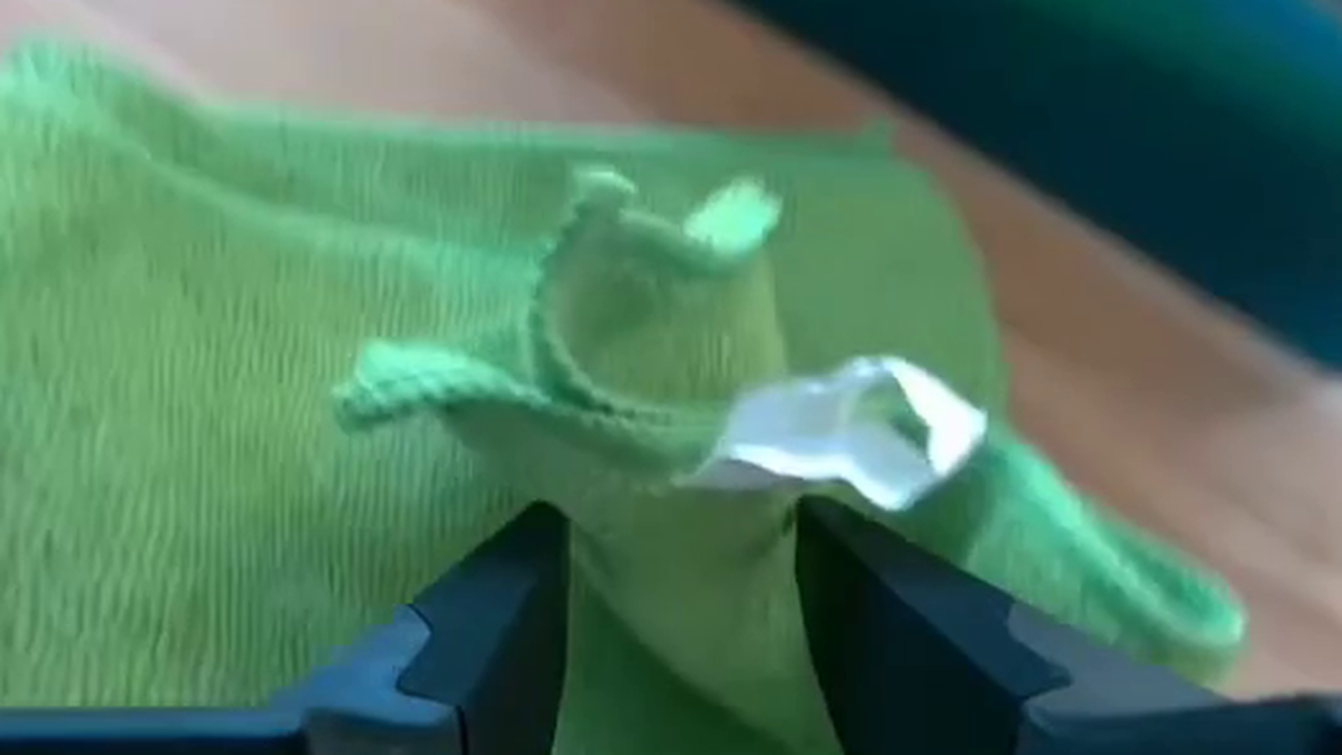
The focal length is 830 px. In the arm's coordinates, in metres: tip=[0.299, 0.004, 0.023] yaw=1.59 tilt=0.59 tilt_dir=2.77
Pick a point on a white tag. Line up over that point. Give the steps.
White tag: at (842, 425)
Where the gripper would land: (683, 532)
Offset right in the image: about 0.013 m
Offset up in the image: about 0.013 m
Image right, in the arm's axes = (cos(yaw), sin(yaw)) = (cos(1.59), sin(1.59)) = (-0.019, 1.000)
Image up, in the arm's axes = (-sin(yaw), cos(yaw)) = (-1.000, -0.019)
Move = offset right * image right + offset up * image up = 0.013 * (-0.019, 1.000) + 0.013 * (-1.000, -0.019) = (-0.013, 0.013) m
New position = tip + move = (0.299, 0.004) + (-0.013, 0.013) = (0.286, 0.017) m
Length of the move = sqrt((-0.013)^2 + 0.013^2) = 0.018 m
Already lined up (within 0.02 m)? 0.018 < 0.02, so yes
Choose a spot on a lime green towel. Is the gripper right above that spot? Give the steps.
Lime green towel: at (162, 440)
Where the gripper would land: (683, 532)
Offset right in the image: about -0.071 m
Offset up in the image: about 0.013 m
Image right, in the arm's axes = (cos(yaw), sin(yaw)) = (cos(1.59), sin(1.59)) = (-0.019, 1.000)
Image up, in the arm's axes = (-sin(yaw), cos(yaw)) = (-1.000, -0.019)
Move = offset right * image right + offset up * image up = -0.071 * (-0.019, 1.000) + 0.013 * (-1.000, -0.019) = (-0.012, -0.071) m
New position = tip + move = (0.299, 0.004) + (-0.012, -0.071) = (0.287, -0.067) m
Length of the move = sqrt((-0.012)^2 + (-0.071)^2) = 0.072 m
Lined up (within 0.02 m)? 0.072 >= 0.02, so no
